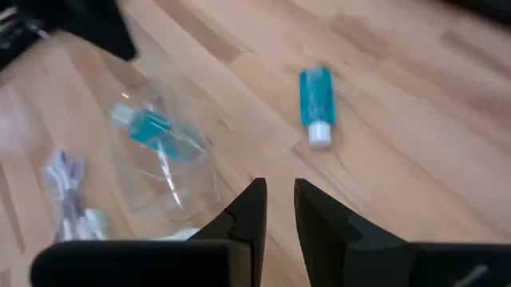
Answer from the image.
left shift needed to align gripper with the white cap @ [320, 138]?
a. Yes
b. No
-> b. No
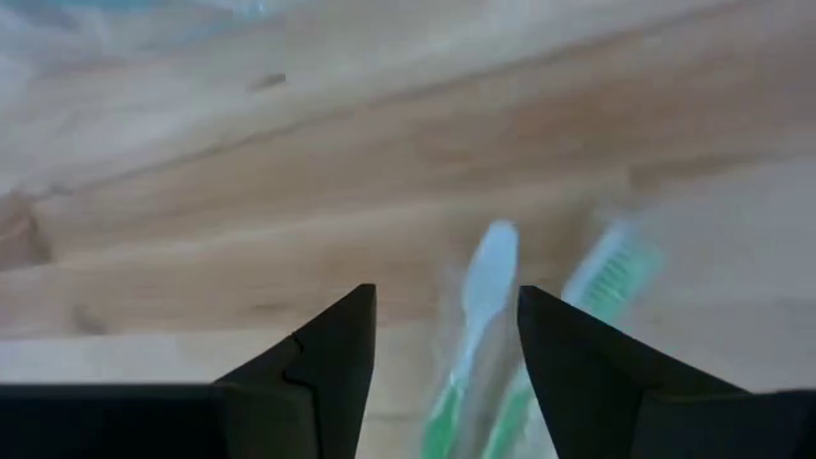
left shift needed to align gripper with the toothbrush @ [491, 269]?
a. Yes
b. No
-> b. No
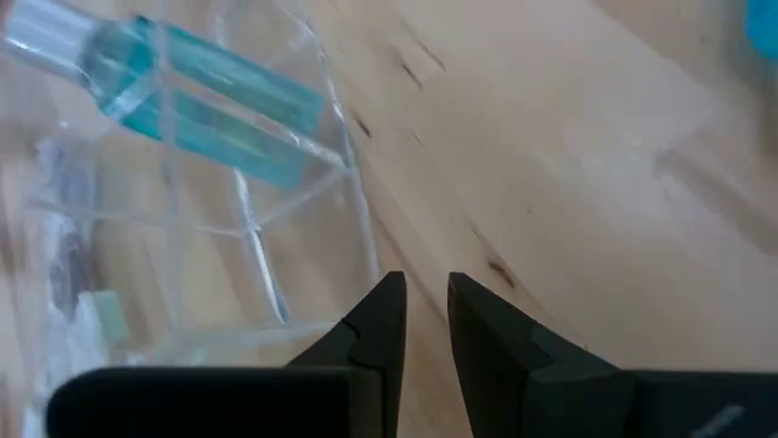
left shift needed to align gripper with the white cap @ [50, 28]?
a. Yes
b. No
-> a. Yes
